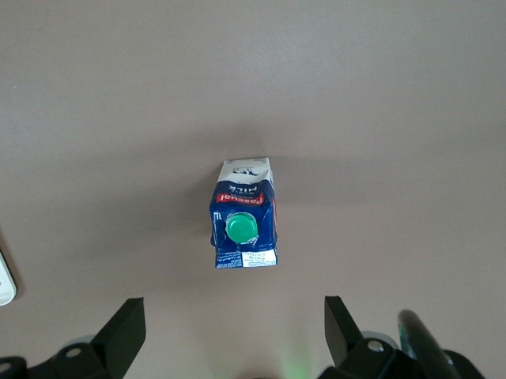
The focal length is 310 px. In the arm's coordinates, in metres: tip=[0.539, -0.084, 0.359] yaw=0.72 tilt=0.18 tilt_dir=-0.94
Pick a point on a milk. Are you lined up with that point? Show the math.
Milk: pixel (243, 225)
Where the gripper would land: (247, 180)
Error right in the picture ≈ -0.001 m
Error up in the picture ≈ -0.023 m
Picture right, in the arm's axes = (cos(yaw), sin(yaw)) = (cos(0.72), sin(0.72)) = (0.752, 0.659)
Picture up, in the arm's axes = (-sin(yaw), cos(yaw)) = (-0.659, 0.752)
Move = error right × picture right + error up × picture up = -0.001 × (0.752, 0.659) + (-0.023) × (-0.659, 0.752) = (0.014, -0.018) m
Goal = tip + move = (0.539, -0.084) + (0.014, -0.018) = (0.553, -0.102) m
Length of the move = √(0.014² + (-0.018)²) = 0.023 m
Lined up (within 0.02 m)? 0.023 ≥ 0.02, so no
